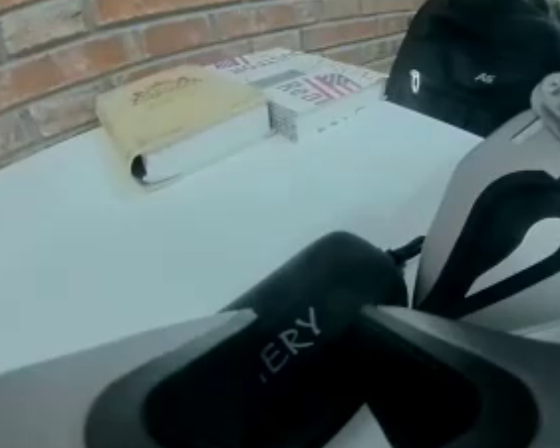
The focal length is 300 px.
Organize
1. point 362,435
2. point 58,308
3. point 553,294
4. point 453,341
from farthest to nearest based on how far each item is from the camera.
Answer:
point 58,308 > point 362,435 > point 553,294 > point 453,341

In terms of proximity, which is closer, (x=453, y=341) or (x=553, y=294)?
(x=453, y=341)

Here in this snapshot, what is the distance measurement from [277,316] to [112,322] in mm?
133

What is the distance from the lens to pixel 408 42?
408mm

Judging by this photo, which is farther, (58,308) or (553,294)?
(58,308)

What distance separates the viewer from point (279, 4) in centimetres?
44.0

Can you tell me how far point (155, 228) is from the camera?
0.242 metres

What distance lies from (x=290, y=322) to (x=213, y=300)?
0.305ft

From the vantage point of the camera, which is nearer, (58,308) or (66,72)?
(58,308)

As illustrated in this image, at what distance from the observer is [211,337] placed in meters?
0.082

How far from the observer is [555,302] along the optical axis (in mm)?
92

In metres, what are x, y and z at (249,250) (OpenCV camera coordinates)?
(-0.023, 0.020, 0.222)

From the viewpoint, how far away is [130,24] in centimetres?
33.4

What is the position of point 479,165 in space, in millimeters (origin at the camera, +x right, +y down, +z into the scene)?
(94, -25, 122)

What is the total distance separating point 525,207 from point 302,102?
247 mm

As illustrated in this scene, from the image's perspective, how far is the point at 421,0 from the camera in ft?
2.124

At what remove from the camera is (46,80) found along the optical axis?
0.312 m

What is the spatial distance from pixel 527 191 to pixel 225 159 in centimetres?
26.0

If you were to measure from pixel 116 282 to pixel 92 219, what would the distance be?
84 millimetres

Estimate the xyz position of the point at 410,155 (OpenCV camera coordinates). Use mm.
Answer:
(133, -67, 283)

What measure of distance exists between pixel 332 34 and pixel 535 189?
1.922 ft

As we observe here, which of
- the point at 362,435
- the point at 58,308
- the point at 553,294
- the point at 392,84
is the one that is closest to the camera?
the point at 553,294

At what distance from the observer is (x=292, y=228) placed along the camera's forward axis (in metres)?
0.233
